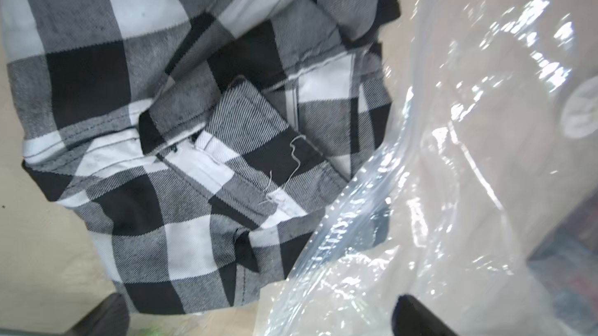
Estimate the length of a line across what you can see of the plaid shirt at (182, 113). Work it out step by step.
Physical size ≈ 22.3 cm
Edges: (17, 113), (388, 113)
Size in pixels = 388 - 17 = 371 px
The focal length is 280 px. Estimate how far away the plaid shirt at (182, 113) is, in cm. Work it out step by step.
Distance = focal length · physical size / size in pixels = 280 · 22.3 / 371 = 16.8 cm
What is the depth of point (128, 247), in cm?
19.1
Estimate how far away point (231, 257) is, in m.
0.206
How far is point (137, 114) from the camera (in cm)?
16.4
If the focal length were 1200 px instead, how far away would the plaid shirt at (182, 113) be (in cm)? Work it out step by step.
Distance = focal length · physical size / size in pixels = 1200 · 22.3 / 371 = 72.1 cm
